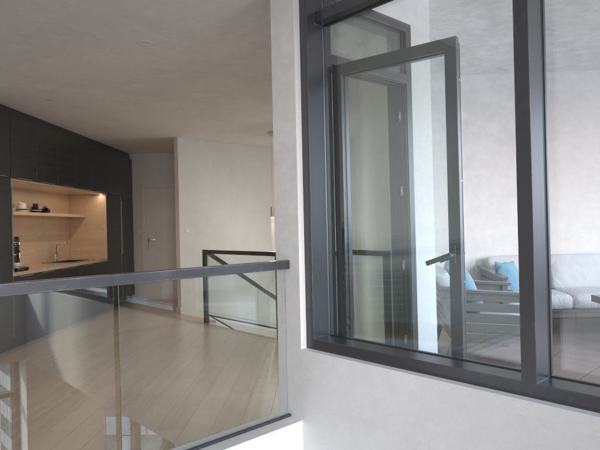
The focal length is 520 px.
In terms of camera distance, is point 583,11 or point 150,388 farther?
point 150,388

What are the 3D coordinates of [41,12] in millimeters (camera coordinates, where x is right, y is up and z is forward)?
(-1655, 1362, 3331)

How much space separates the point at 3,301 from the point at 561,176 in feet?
7.32

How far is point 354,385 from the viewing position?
8.67 feet

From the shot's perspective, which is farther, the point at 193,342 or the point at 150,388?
the point at 193,342

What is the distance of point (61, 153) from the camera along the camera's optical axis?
22.7 ft

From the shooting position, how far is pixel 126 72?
15.2 feet

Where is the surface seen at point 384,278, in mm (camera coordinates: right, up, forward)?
(438, -276, 2709)

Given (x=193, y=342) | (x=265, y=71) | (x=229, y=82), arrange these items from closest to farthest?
(x=193, y=342)
(x=265, y=71)
(x=229, y=82)

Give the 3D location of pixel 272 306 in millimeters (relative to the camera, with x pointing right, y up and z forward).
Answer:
(-157, -460, 2923)

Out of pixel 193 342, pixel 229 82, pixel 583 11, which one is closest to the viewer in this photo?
pixel 583 11

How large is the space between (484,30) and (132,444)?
2.42 m

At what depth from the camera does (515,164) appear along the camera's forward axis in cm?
220

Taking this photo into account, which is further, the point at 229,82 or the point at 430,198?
the point at 229,82

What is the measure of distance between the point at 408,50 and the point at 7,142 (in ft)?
16.0

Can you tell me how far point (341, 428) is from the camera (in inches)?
107

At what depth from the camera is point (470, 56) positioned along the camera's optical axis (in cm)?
234

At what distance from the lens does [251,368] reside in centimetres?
281

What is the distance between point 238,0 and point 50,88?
2.78m

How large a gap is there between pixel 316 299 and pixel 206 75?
9.00ft

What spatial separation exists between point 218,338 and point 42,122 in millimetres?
5136

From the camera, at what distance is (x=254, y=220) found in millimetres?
8934

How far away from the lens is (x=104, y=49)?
4035mm
